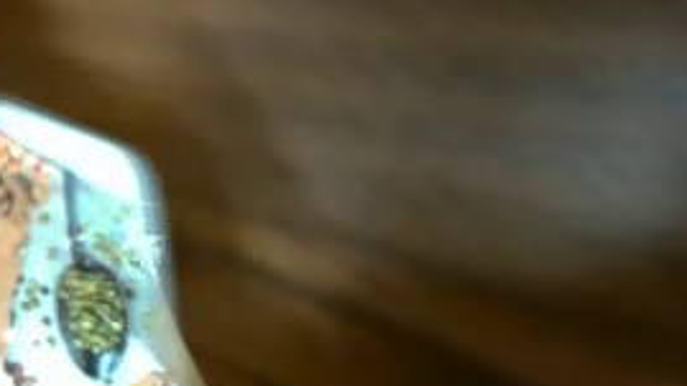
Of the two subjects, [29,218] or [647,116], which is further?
[29,218]

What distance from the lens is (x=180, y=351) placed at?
97 mm

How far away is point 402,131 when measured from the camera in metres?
0.081

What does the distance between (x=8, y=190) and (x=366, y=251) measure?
0.042 meters

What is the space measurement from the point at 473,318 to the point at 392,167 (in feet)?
0.055

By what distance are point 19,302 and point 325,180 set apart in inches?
1.54

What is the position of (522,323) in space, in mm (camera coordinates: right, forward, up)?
(17, 81, -12)

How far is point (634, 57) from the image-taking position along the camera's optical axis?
70 millimetres

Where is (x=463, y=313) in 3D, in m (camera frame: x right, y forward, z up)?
(0.011, 0.083, -0.012)

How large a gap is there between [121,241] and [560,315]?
1.87 inches

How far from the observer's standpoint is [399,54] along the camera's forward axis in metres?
0.079

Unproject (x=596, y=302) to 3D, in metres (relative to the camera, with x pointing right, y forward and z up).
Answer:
(0.022, 0.077, -0.010)

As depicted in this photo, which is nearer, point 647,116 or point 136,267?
point 647,116

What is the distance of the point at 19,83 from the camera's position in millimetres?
100

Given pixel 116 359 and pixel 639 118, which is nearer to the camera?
pixel 639 118

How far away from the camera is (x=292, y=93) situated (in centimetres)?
8.5

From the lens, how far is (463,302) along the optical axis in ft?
0.272

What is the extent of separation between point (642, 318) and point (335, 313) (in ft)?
0.099

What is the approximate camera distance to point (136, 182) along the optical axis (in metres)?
0.093

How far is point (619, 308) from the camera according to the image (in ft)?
0.251

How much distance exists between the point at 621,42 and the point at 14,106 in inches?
2.81
